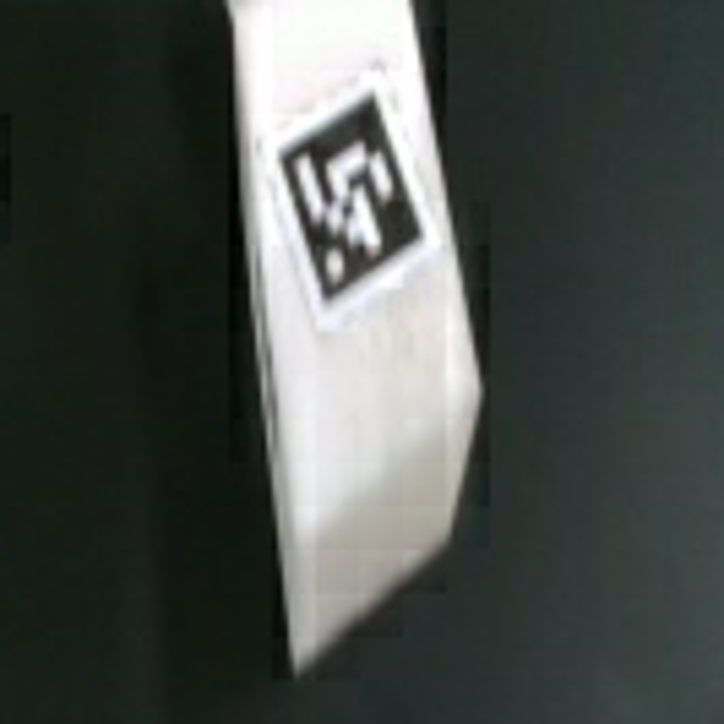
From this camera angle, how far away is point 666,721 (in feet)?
0.55

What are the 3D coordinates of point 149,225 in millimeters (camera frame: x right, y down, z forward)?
(-47, -17, 190)

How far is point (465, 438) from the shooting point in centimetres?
14.9

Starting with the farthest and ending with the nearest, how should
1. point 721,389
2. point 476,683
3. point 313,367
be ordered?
point 721,389 → point 476,683 → point 313,367

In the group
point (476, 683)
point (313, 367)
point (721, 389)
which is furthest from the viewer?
point (721, 389)

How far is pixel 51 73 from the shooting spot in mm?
200

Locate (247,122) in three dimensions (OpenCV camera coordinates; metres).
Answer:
(-0.021, -0.025, 0.158)

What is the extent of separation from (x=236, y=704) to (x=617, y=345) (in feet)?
0.31

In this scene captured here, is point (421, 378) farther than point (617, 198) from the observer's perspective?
No

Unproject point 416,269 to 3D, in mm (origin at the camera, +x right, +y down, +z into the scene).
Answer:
(10, -9, 151)

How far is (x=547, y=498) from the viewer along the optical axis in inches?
7.06

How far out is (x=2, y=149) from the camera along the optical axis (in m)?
0.19

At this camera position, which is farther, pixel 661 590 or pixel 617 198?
pixel 617 198

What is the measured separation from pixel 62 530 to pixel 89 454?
0.01 m

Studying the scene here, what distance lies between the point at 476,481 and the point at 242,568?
0.162 feet

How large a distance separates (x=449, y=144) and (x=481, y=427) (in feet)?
0.14

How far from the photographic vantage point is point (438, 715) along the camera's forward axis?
164mm

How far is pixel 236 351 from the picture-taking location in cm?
18.3

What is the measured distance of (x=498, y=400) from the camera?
0.607 ft

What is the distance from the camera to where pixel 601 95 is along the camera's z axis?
0.693 ft

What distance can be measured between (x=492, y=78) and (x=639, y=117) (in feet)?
0.12

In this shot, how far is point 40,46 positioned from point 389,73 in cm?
8.9
